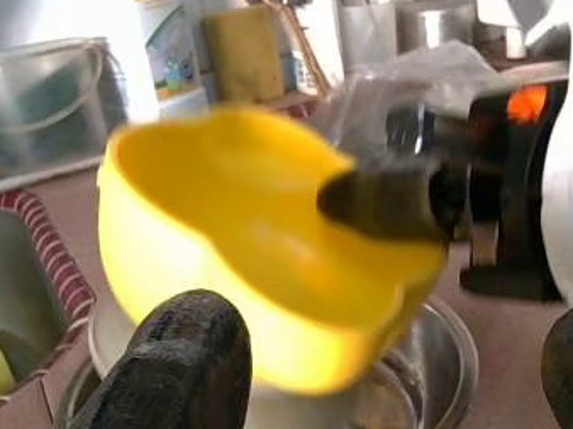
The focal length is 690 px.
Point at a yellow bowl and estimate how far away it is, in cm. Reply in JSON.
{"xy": [205, 199], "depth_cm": 22.0}
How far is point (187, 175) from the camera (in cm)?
22.2
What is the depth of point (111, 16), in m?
0.547
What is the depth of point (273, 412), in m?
0.259
